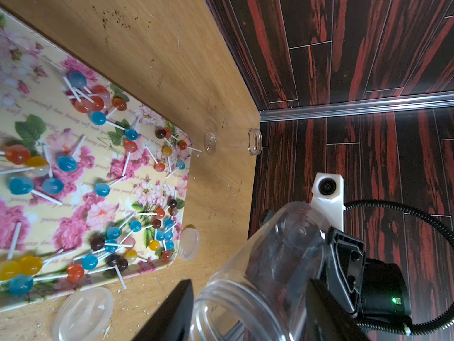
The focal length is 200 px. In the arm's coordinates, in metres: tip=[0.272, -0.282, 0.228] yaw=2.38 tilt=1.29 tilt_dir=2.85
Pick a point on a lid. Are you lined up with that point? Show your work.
Lid: pixel (84, 314)
Spot straight below the gripper: (4, 245)
Gap right in the image ≈ 0.058 m
Gap up in the image ≈ -0.091 m
Image right, in the arm's axes = (cos(yaw), sin(yaw)) = (cos(2.38), sin(2.38)) = (-0.724, 0.690)
Image up, in the arm's axes = (-sin(yaw), cos(yaw)) = (-0.690, -0.724)
Move = gap right × image right + gap up × image up = 0.058 × (-0.724, 0.690) + (-0.091) × (-0.690, -0.724) = (0.021, 0.106) m
Goal = tip + move = (0.272, -0.282) + (0.021, 0.106) = (0.293, -0.176) m
Length of the move = √(0.021² + 0.106²) = 0.108 m
Lined up (within 0.02 m)? 0.108 ≥ 0.02, so no
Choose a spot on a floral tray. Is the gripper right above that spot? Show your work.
Floral tray: pixel (15, 108)
Spot straight below the gripper: (4, 245)
Gap right in the image ≈ 0.008 m
Gap up in the image ≈ 0.104 m
Image right, in the arm's axes = (cos(yaw), sin(yaw)) = (cos(2.38), sin(2.38)) = (-0.724, 0.690)
Image up, in the arm's axes = (-sin(yaw), cos(yaw)) = (-0.690, -0.724)
Move = gap right × image right + gap up × image up = 0.008 × (-0.724, 0.690) + 0.104 × (-0.690, -0.724) = (-0.078, -0.070) m
Goal = tip + move = (0.272, -0.282) + (-0.078, -0.070) = (0.194, -0.352) m
Length of the move = √((-0.078)² + (-0.070)²) = 0.105 m
Lined up (within 0.02 m)? 0.105 ≥ 0.02, so no
